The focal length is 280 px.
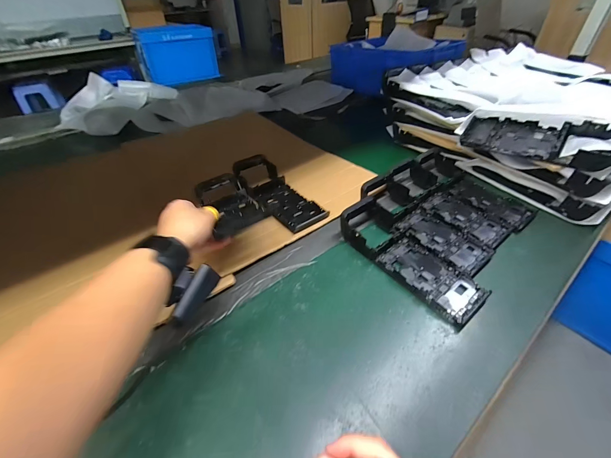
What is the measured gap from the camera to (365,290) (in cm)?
38.7

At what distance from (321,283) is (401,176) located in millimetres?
335

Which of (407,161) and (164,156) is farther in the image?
(164,156)

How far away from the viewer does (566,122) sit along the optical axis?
47.0 centimetres

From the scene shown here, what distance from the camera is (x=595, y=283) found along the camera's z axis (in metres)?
1.02

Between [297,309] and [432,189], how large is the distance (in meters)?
0.34

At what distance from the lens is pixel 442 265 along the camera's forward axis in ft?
1.34

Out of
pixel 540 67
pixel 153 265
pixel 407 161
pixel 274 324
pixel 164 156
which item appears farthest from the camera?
pixel 540 67

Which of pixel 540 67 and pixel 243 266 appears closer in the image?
pixel 243 266

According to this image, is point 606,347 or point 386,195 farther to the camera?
point 606,347

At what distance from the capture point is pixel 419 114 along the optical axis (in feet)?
2.08

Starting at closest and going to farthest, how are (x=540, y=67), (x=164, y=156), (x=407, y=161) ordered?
(x=407, y=161) < (x=164, y=156) < (x=540, y=67)

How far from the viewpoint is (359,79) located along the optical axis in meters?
1.02

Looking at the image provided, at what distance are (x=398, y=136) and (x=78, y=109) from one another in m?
0.93

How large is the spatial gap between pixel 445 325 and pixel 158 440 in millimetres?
331

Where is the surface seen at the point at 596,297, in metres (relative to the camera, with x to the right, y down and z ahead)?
(1.052, 0.247, 1.030)

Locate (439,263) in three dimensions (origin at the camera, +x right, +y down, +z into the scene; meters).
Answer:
(0.193, 0.050, 0.410)

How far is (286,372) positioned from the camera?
30.8 cm

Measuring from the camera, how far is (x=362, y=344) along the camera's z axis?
1.095 feet

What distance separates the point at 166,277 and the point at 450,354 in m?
0.32

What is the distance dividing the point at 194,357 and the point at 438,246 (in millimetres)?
367

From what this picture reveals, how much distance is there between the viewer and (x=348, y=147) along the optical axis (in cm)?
89.1

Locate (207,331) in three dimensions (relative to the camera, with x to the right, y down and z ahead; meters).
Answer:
(-0.120, 0.125, 0.347)
